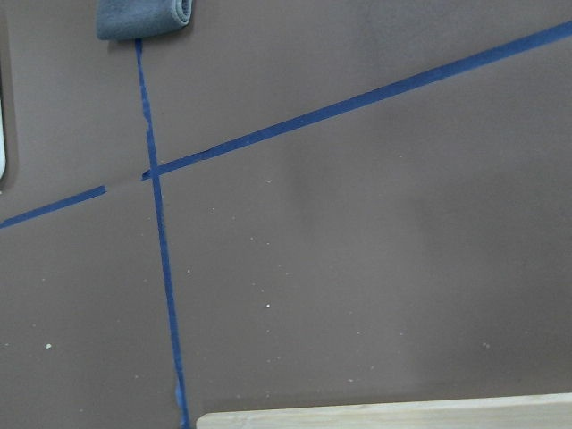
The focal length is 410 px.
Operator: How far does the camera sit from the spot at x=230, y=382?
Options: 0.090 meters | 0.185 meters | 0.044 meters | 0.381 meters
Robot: 0.381 meters
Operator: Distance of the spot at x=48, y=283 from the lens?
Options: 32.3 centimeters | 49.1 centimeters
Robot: 49.1 centimeters
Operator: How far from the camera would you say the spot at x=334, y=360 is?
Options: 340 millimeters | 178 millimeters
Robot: 340 millimeters
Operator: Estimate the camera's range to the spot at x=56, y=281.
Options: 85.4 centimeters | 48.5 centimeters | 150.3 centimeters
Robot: 48.5 centimeters
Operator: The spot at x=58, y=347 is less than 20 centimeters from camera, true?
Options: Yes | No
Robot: No
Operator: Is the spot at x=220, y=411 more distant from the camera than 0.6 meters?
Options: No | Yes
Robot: No
